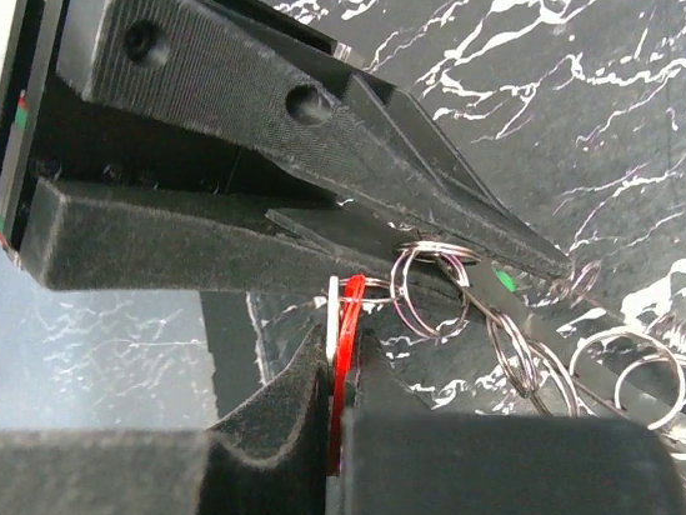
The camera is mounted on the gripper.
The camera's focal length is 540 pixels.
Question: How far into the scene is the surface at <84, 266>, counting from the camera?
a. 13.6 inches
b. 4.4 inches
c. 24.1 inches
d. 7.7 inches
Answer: b

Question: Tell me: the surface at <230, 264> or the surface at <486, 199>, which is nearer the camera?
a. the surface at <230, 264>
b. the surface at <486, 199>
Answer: a

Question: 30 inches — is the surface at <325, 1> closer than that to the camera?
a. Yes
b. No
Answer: a

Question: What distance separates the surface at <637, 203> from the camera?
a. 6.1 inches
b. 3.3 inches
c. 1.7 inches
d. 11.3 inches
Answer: d

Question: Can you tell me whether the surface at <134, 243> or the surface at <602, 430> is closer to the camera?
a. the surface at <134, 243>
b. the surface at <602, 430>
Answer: b

